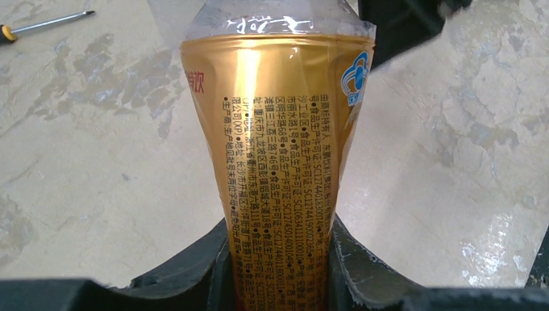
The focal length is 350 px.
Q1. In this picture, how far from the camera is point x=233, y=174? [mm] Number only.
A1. 89

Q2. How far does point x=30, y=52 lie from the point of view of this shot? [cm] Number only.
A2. 44.8

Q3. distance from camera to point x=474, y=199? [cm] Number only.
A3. 31.0

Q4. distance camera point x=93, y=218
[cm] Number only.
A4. 35.4

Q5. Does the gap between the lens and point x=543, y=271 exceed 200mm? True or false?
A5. true

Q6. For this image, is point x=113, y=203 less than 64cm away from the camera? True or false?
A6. true

